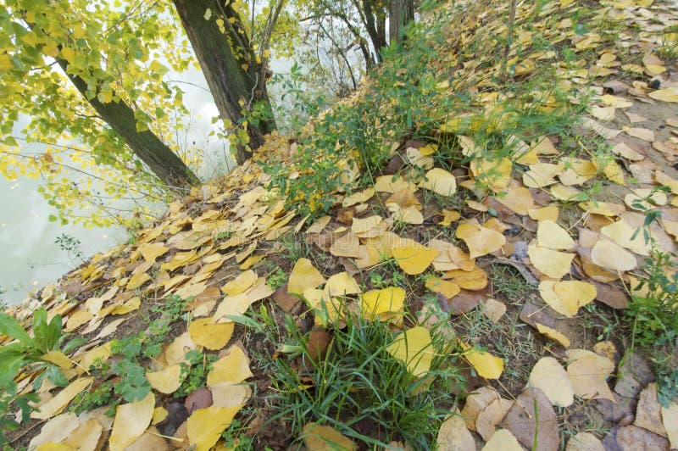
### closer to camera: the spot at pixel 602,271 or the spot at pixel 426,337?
the spot at pixel 426,337

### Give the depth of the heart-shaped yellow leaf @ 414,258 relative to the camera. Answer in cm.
~59 cm

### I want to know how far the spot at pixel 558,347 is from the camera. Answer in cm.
~51 cm

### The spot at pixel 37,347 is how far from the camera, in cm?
~57 cm

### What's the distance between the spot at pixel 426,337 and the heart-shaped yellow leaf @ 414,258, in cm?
~15 cm

